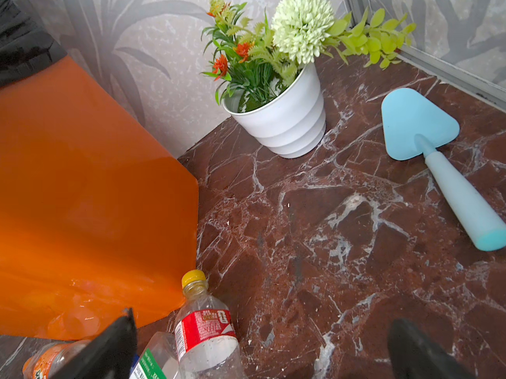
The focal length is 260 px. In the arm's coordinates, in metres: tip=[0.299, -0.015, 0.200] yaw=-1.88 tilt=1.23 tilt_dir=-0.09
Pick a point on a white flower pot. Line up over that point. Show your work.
White flower pot: at (287, 123)
Spot straight below the gripper: (377, 378)
Error right in the image ≈ -0.022 m
Error up in the image ≈ 0.240 m
Image right, in the arm's axes = (cos(yaw), sin(yaw)) = (cos(-1.88), sin(-1.88)) = (-0.304, -0.953)
Image up, in the arm's axes = (-sin(yaw), cos(yaw)) = (0.953, -0.304)
Move = error right × image right + error up × image up = -0.022 × (-0.304, -0.953) + 0.240 × (0.953, -0.304) = (0.235, -0.052) m
Target = tip + move = (0.299, -0.015) + (0.235, -0.052) = (0.534, -0.067) m
Length of the move = √(0.235² + (-0.052)²) = 0.241 m
Lined up before moving (within 0.02 m)? 0.241 ≥ 0.02, so no
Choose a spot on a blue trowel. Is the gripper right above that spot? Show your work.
Blue trowel: at (418, 126)
Spot straight below the gripper: (377, 378)
Error right in the image ≈ 0.113 m
Error up in the image ≈ 0.220 m
Image right, in the arm's axes = (cos(yaw), sin(yaw)) = (cos(-1.88), sin(-1.88)) = (-0.304, -0.953)
Image up, in the arm's axes = (-sin(yaw), cos(yaw)) = (0.953, -0.304)
Move = error right × image right + error up × image up = 0.113 × (-0.304, -0.953) + 0.220 × (0.953, -0.304) = (0.175, -0.175) m
Target = tip + move = (0.299, -0.015) + (0.175, -0.175) = (0.474, -0.190) m
Length of the move = √(0.175² + (-0.175)²) = 0.247 m
Lined up (within 0.02 m)? 0.247 ≥ 0.02, so no
